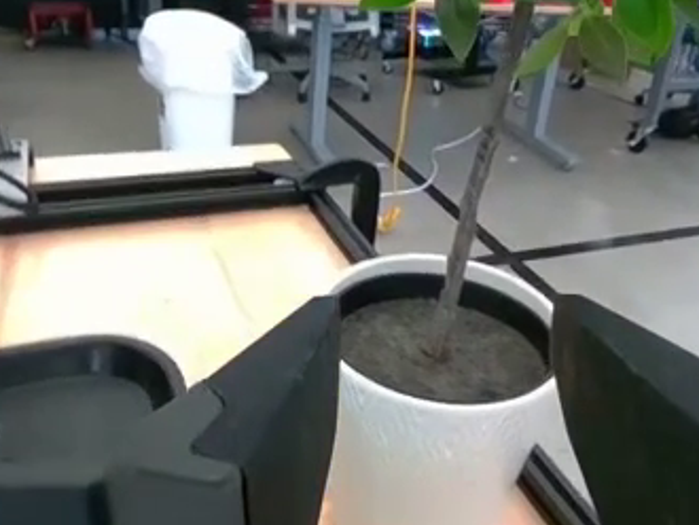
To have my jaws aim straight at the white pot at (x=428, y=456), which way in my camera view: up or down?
Down.
